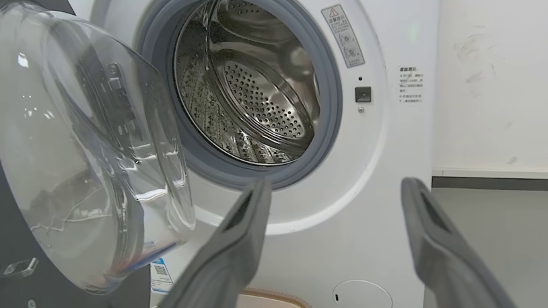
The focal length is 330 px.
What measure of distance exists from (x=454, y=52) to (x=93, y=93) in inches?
35.30

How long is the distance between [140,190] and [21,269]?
0.12 meters

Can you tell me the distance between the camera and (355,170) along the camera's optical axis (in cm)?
50.6

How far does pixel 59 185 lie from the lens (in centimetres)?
26.9

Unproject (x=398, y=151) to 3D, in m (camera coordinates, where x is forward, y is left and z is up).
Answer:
(0.450, -0.174, 0.004)

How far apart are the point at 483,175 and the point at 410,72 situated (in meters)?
0.77

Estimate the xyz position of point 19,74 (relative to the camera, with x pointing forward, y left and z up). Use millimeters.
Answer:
(266, 179, 56)

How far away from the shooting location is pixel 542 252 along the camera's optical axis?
2.318ft

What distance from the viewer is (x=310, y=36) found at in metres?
0.45

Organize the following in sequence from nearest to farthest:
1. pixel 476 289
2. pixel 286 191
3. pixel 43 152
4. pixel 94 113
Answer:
pixel 476 289, pixel 43 152, pixel 94 113, pixel 286 191

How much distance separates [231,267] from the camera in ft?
0.27

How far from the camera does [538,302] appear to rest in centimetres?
59.3

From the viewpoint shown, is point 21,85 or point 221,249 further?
point 21,85

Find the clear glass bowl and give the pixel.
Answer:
(77, 152)

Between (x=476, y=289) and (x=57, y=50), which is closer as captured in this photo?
(x=476, y=289)

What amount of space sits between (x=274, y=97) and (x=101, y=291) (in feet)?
2.27

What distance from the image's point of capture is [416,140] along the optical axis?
43.3cm

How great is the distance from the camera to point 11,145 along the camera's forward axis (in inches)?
9.70
